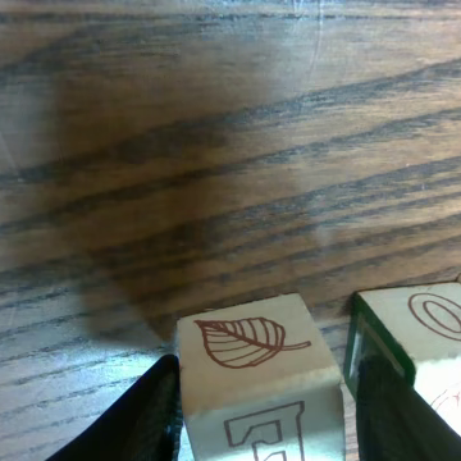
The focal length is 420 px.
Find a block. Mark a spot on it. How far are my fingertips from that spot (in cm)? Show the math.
Where the fingertips would meet: pixel (260, 378), depth ≈ 9.5 cm
Block: pixel (261, 397), depth ≈ 7.5 cm
Ahead = object depth − fingertip depth = 7.5 − 9.5 = -2.0 cm
Right of the fingertips ≈ 0.0 cm
Down from the fingertips ≈ -0.4 cm
Distance = √(ahead² + right² + down²) = √((-2.0)² + 0.0² + (-0.4)²) = 2.0 cm
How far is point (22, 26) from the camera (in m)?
0.071
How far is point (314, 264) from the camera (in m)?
0.102
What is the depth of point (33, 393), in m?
0.099
